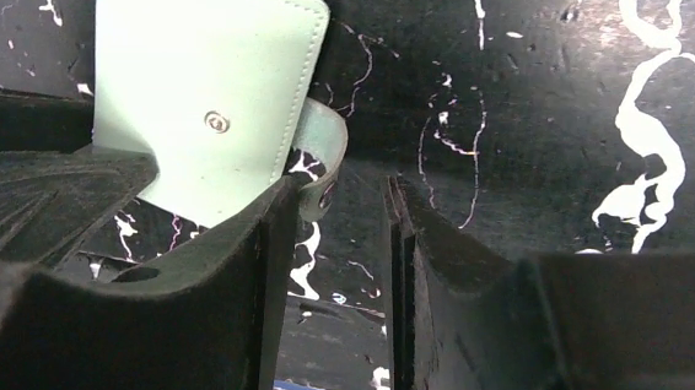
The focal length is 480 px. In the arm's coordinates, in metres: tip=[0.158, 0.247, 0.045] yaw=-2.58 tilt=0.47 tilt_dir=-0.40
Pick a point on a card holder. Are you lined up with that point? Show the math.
Card holder: at (211, 28)
Spot straight below the gripper: (365, 136)
Error right in the image ≈ -0.044 m
Error up in the image ≈ 0.042 m
Image right, in the arm's axes = (cos(yaw), sin(yaw)) = (cos(-2.58), sin(-2.58)) = (-0.846, -0.533)
Image up, in the arm's axes = (-sin(yaw), cos(yaw)) = (0.533, -0.846)
Move = error right × image right + error up × image up = -0.044 × (-0.846, -0.533) + 0.042 × (0.533, -0.846) = (0.060, -0.012) m
New position = tip + move = (0.158, 0.247) + (0.060, -0.012) = (0.218, 0.235) m
Distance to move = √(0.060² + (-0.012)²) = 0.061 m
Lined up (within 0.02 m)? 0.061 ≥ 0.02, so no
